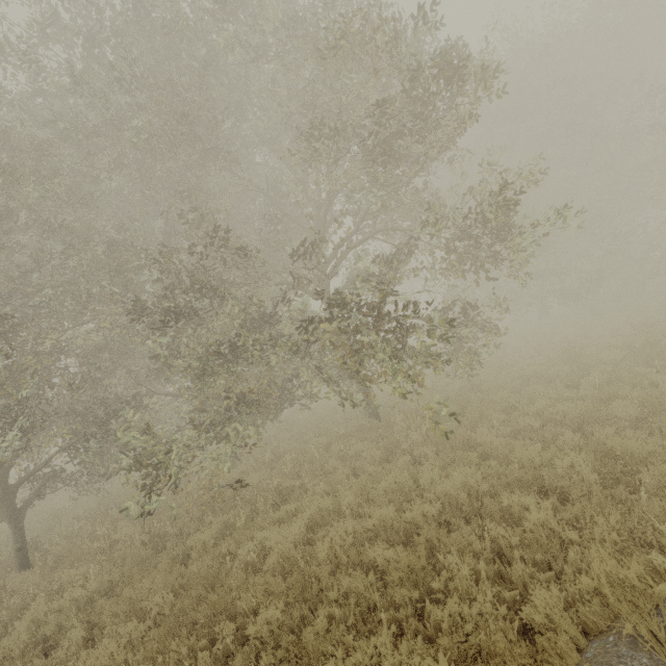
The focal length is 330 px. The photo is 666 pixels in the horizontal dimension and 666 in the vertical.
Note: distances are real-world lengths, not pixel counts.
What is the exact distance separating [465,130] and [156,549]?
1204cm

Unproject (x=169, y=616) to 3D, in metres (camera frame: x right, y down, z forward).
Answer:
(-2.37, 4.10, 4.81)

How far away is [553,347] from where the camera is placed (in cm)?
1316

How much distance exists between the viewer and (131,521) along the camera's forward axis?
9836 mm

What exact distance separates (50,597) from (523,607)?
836 cm

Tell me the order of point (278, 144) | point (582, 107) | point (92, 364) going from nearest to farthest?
point (92, 364)
point (278, 144)
point (582, 107)

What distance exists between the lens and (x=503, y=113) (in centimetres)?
1703

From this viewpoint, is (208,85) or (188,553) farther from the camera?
(208,85)

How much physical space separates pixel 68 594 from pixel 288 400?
22.7 ft

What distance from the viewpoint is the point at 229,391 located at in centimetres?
834

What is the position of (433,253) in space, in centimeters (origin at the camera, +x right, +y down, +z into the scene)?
(273, -216, 904)

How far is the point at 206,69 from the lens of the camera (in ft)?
26.2

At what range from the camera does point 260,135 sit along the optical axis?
11.6 meters

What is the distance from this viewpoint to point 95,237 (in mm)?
8891

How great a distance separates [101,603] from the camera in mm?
5840

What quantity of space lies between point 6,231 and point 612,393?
48.4 feet

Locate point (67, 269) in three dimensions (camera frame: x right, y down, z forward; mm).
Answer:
(-7785, -1874, 9750)

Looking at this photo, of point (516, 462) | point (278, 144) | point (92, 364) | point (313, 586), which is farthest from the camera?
point (278, 144)

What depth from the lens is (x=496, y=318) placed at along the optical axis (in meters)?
10.5

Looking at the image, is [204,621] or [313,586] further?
[204,621]

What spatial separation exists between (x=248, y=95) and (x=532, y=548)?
12.6 meters

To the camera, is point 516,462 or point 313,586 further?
point 516,462

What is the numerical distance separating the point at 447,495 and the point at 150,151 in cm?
1105
